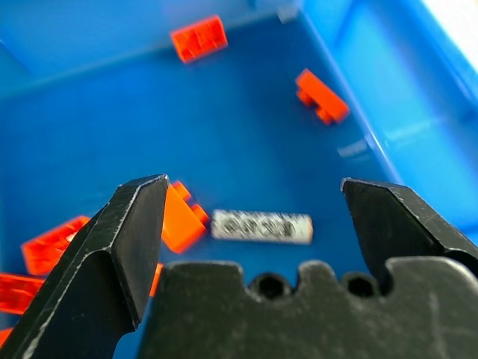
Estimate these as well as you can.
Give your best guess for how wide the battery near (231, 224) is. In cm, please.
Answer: approximately 1.3 cm
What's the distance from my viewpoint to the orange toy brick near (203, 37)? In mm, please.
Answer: approximately 179 mm
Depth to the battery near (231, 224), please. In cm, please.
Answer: approximately 13.8 cm
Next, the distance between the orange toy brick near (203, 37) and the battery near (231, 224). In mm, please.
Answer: approximately 117 mm
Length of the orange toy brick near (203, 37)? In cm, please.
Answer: approximately 3.2 cm
